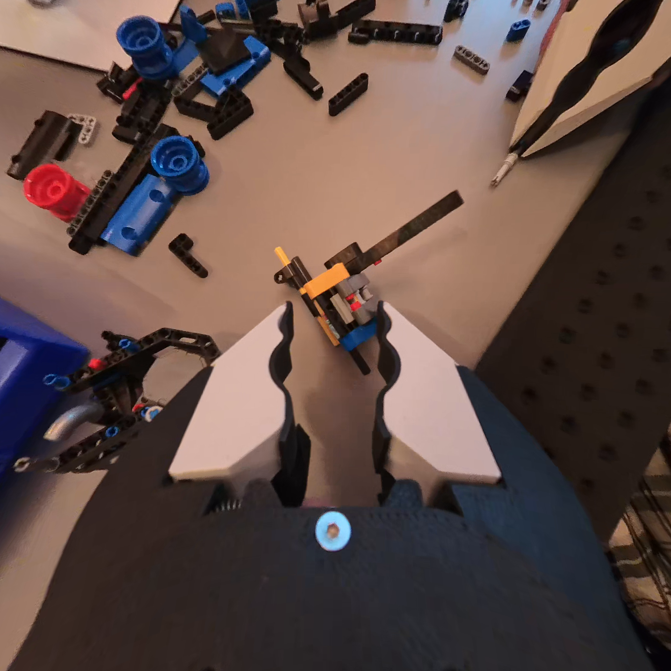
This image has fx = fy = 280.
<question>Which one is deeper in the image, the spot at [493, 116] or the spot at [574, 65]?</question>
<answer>spot at [493, 116]</answer>
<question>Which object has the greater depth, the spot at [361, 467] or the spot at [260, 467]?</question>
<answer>spot at [361, 467]</answer>
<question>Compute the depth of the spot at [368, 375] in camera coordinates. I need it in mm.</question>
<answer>181</answer>
